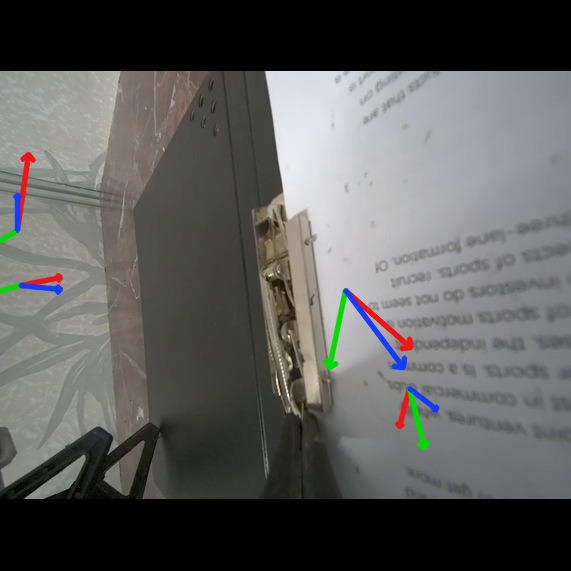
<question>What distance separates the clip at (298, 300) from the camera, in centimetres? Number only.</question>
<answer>8.9</answer>
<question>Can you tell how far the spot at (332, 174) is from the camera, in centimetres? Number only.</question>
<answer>8.3</answer>
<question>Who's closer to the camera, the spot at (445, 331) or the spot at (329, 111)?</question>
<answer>spot at (445, 331)</answer>
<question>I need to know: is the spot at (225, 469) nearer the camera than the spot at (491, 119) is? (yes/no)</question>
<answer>no</answer>
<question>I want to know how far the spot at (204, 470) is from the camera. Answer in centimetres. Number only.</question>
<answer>16.4</answer>
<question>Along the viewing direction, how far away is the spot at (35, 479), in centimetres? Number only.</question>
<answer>15.9</answer>
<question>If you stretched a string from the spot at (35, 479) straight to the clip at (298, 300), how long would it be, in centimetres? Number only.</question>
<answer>20.8</answer>
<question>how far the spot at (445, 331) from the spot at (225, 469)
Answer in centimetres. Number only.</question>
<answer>14.5</answer>
